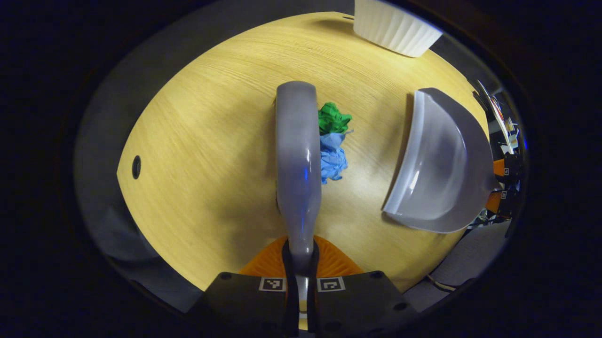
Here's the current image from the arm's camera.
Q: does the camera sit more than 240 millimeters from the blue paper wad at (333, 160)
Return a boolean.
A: False
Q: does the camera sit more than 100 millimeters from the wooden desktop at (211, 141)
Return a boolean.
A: True
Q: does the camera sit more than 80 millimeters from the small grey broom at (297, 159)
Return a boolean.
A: True
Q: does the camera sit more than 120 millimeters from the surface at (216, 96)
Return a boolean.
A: True
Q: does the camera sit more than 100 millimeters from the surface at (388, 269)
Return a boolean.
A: True
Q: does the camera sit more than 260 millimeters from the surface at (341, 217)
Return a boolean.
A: False
